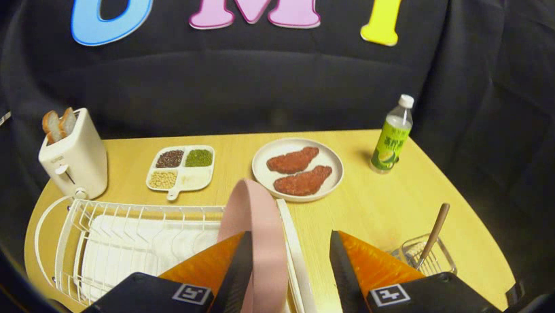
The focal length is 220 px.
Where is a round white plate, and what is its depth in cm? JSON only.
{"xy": [271, 179], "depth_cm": 44.3}
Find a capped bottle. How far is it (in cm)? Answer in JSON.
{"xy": [392, 135], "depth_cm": 43.6}
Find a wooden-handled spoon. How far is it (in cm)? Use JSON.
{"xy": [434, 231], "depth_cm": 24.6}
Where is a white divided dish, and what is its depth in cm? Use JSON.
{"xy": [181, 168], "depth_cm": 43.5}
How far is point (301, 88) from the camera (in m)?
0.653
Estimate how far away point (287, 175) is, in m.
0.457
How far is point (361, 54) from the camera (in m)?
0.640
